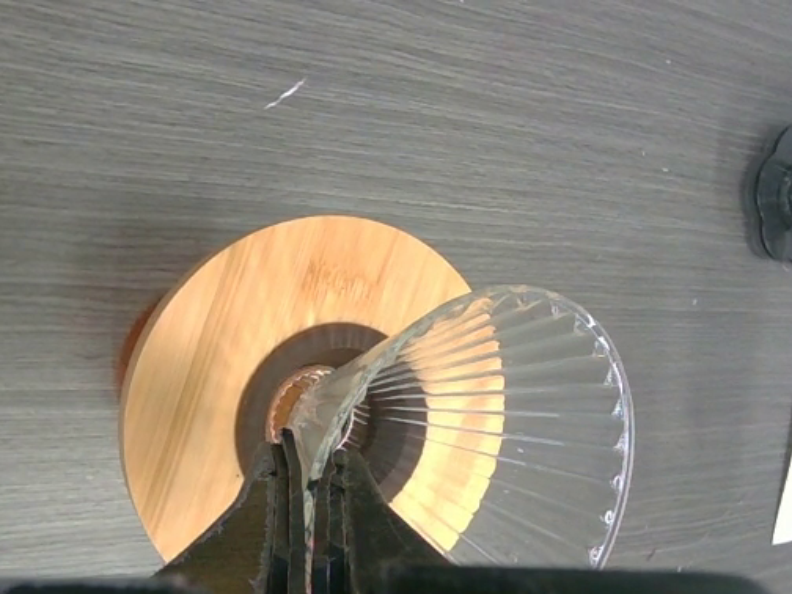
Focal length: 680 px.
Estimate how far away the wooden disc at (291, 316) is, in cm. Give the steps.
True span ~ 9.9 cm
Endpoints: (124, 468), (391, 227)
Span in the image = sqrt((391 - 124)**2 + (468 - 227)**2) = 360 px
Depth = focal length * true span / span in the image = 680 * 9.9 / 360 = 18.7 cm
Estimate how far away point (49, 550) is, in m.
0.306
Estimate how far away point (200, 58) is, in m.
0.303
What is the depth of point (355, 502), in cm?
10.5
